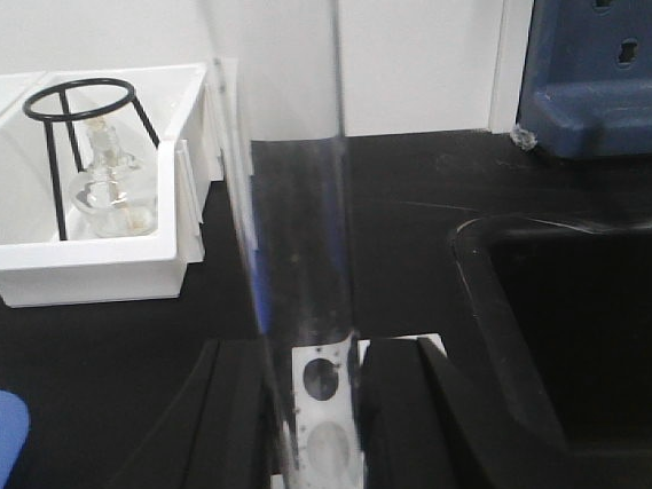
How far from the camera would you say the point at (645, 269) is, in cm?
About 44.3 cm

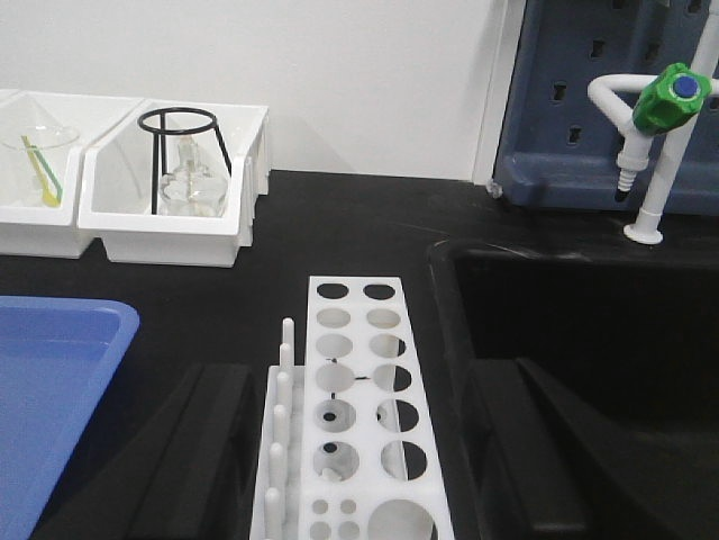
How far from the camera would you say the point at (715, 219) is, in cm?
About 72.9 cm

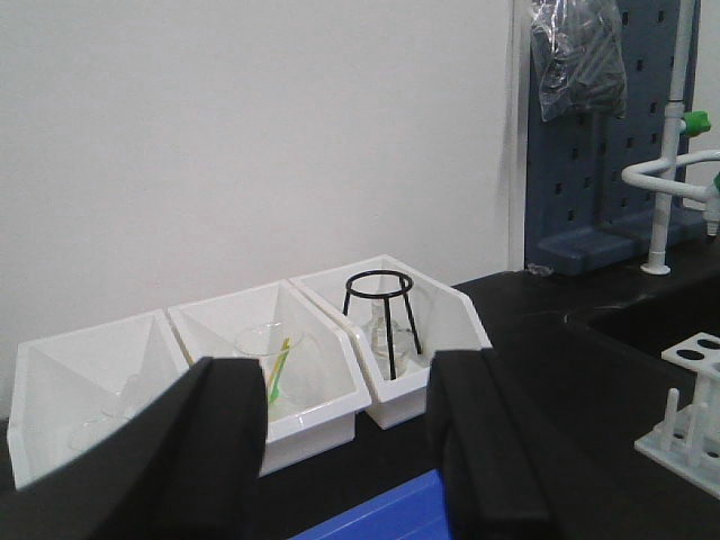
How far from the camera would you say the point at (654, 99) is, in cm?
About 102.3 cm

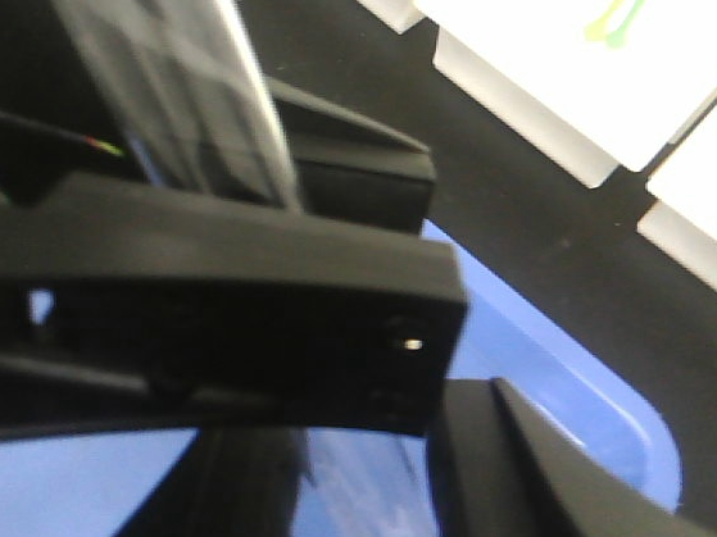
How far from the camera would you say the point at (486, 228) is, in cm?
About 37.5 cm

